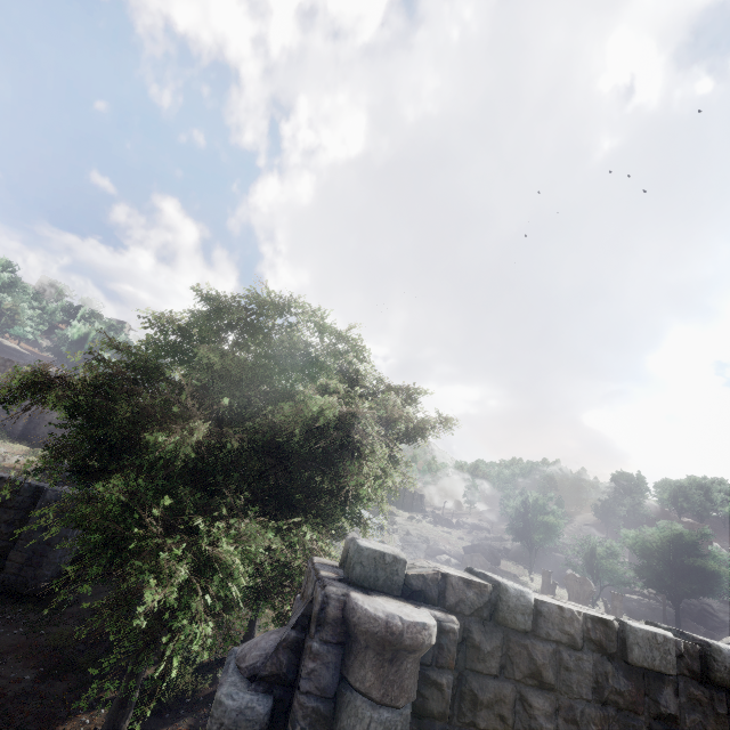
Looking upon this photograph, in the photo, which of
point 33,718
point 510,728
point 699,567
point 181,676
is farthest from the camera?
point 699,567

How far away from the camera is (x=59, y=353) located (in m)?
67.2

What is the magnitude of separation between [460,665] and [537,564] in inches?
3097

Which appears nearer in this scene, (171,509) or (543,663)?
(543,663)

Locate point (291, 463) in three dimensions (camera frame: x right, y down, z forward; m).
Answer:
(-1.65, 2.21, 8.16)

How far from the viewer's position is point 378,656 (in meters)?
2.84

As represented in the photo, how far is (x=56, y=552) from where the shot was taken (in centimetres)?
1222

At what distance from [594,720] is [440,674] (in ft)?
5.87

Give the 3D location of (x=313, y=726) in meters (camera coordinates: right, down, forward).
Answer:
(-0.40, 2.79, 2.82)

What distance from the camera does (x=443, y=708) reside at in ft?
9.97

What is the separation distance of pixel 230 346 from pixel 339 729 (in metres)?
6.44

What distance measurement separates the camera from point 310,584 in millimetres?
3664

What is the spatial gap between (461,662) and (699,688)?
2664 millimetres

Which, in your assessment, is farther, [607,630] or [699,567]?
[699,567]

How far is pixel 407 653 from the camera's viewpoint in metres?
2.82

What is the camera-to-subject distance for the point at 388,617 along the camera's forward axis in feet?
9.36

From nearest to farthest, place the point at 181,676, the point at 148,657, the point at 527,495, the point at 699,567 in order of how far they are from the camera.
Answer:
the point at 148,657 < the point at 181,676 < the point at 699,567 < the point at 527,495

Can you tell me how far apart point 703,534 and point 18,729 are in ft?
202

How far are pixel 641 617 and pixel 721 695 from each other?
63.9 metres

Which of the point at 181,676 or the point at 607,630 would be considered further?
the point at 181,676

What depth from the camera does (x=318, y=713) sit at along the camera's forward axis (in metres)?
2.85

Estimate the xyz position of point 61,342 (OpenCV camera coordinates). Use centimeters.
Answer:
(-5658, -414, 6794)

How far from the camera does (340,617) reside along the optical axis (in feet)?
10.1
